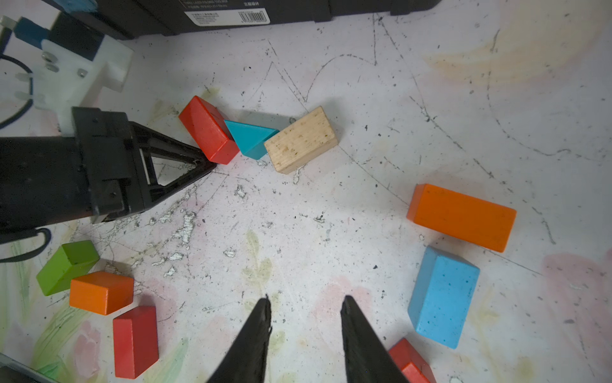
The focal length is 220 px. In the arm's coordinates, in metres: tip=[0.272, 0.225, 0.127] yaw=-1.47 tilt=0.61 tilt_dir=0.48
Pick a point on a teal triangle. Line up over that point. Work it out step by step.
Teal triangle: at (252, 138)
Spot straight below the gripper: (334, 257)
Offset right in the image ≈ -0.070 m
Offset up in the image ≈ 0.103 m
Image right, in the arm's axes = (cos(yaw), sin(yaw)) = (cos(-1.47), sin(-1.47)) = (0.101, -0.995)
Image up, in the arm's axes = (-sin(yaw), cos(yaw)) = (0.995, 0.101)
Move = offset right × image right + offset up × image up = -0.070 × (0.101, -0.995) + 0.103 × (0.995, 0.101) = (0.095, 0.080) m
New position = tip + move = (0.272, 0.225) + (0.095, 0.080) = (0.367, 0.305) m
Distance to move = √(0.095² + 0.080²) = 0.124 m
Lined up already (within 0.02 m)? 0.124 ≥ 0.02, so no
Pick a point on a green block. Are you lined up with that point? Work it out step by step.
Green block: at (66, 265)
Spot straight below the gripper: (334, 257)
Offset right in the image ≈ -0.314 m
Offset up in the image ≈ -0.022 m
Image right, in the arm's axes = (cos(yaw), sin(yaw)) = (cos(-1.47), sin(-1.47)) = (0.101, -0.995)
Image up, in the arm's axes = (-sin(yaw), cos(yaw)) = (0.995, 0.101)
Move = offset right × image right + offset up × image up = -0.314 × (0.101, -0.995) + (-0.022) × (0.995, 0.101) = (-0.054, 0.310) m
New position = tip + move = (0.272, 0.225) + (-0.054, 0.310) = (0.218, 0.535) m
Distance to move = √((-0.054)² + 0.310²) = 0.315 m
Lined up (within 0.02 m)? 0.315 ≥ 0.02, so no
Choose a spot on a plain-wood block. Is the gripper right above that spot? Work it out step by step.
Plain-wood block: at (302, 139)
Spot straight below the gripper: (334, 257)
Offset right in the image ≈ -0.023 m
Offset up in the image ≈ 0.099 m
Image right, in the arm's axes = (cos(yaw), sin(yaw)) = (cos(-1.47), sin(-1.47)) = (0.101, -0.995)
Image up, in the arm's axes = (-sin(yaw), cos(yaw)) = (0.995, 0.101)
Move = offset right × image right + offset up × image up = -0.023 × (0.101, -0.995) + 0.099 × (0.995, 0.101) = (0.096, 0.033) m
New position = tip + move = (0.272, 0.225) + (0.096, 0.033) = (0.368, 0.258) m
Distance to move = √(0.096² + 0.033²) = 0.102 m
Lined up (within 0.02 m)? 0.102 ≥ 0.02, so no
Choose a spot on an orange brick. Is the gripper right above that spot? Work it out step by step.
Orange brick: at (461, 217)
Spot straight below the gripper: (334, 257)
Offset right in the image ≈ 0.095 m
Offset up in the image ≈ 0.038 m
Image right, in the arm's axes = (cos(yaw), sin(yaw)) = (cos(-1.47), sin(-1.47)) = (0.101, -0.995)
Image up, in the arm's axes = (-sin(yaw), cos(yaw)) = (0.995, 0.101)
Move = offset right × image right + offset up × image up = 0.095 × (0.101, -0.995) + 0.038 × (0.995, 0.101) = (0.047, -0.091) m
New position = tip + move = (0.272, 0.225) + (0.047, -0.091) = (0.319, 0.134) m
Distance to move = √(0.047² + (-0.091)²) = 0.102 m
Lined up (within 0.02 m)? 0.102 ≥ 0.02, so no
